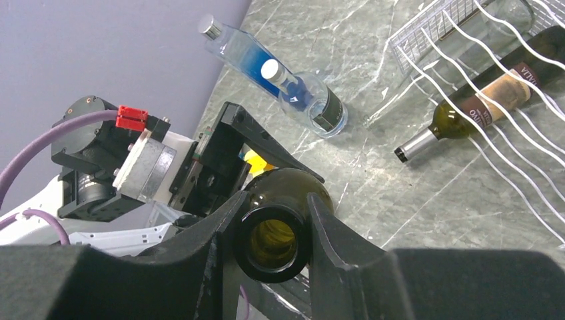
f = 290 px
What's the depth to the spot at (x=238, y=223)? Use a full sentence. In this image, the depth of the spot at (x=238, y=223) is roughly 4.0 inches.
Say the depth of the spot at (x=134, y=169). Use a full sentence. The z-distance from the camera to the spot at (x=134, y=169) is 7.6 inches.
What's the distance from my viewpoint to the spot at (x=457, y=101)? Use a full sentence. The camera sees the spot at (x=457, y=101) at a depth of 18.0 inches.
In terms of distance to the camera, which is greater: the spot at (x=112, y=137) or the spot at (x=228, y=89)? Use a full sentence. Looking at the spot at (x=112, y=137) and the spot at (x=228, y=89), the one further back is the spot at (x=228, y=89).
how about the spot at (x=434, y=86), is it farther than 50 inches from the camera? No.
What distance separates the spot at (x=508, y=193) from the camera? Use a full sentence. From the lens, the spot at (x=508, y=193) is about 18.0 inches away.
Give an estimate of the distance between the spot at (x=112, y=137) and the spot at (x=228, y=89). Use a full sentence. Taking depth into account, the spot at (x=112, y=137) and the spot at (x=228, y=89) are 24.6 inches apart.
